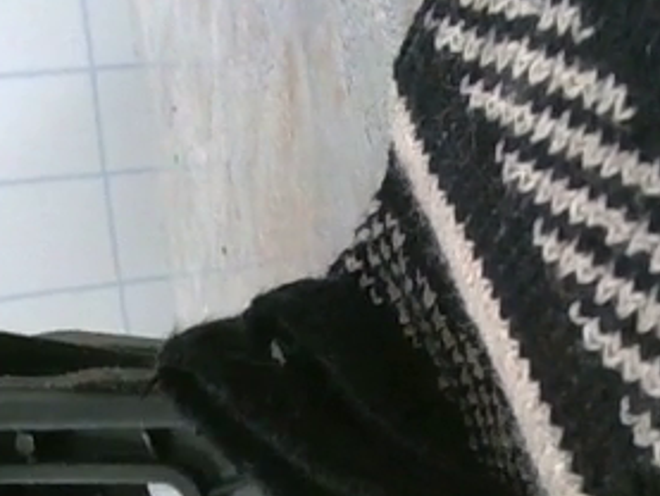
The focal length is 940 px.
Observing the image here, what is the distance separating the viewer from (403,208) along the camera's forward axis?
4.03 inches

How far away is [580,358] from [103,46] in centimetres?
60.0

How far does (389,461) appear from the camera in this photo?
8.9 centimetres

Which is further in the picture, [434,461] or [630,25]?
[434,461]

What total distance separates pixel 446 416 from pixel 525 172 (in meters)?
0.030

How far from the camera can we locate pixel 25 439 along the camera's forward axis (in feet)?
0.372

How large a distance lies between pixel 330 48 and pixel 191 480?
0.087m

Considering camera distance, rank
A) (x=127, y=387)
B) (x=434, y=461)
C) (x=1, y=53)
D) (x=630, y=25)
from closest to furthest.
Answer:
(x=630, y=25), (x=434, y=461), (x=127, y=387), (x=1, y=53)

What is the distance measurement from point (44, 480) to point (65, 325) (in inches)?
21.54

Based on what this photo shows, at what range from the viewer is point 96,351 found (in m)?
0.162

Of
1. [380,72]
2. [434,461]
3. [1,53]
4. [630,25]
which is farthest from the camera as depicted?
[1,53]

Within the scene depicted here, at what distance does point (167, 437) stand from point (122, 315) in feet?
1.807

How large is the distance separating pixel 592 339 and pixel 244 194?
212 millimetres

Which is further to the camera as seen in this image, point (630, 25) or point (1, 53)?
point (1, 53)

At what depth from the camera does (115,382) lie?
0.372 feet

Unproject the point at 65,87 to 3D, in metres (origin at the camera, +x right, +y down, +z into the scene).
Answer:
(-0.161, -0.099, 0.632)

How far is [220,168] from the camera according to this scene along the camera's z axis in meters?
0.320

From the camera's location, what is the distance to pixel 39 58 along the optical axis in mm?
628

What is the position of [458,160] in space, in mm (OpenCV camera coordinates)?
(12, -8, 90)

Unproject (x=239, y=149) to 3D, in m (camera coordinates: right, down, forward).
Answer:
(-0.024, -0.027, 0.276)

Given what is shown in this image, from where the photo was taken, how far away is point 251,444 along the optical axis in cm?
9.3

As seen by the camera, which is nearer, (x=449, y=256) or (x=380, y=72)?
(x=449, y=256)

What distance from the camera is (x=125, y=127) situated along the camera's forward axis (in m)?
0.641
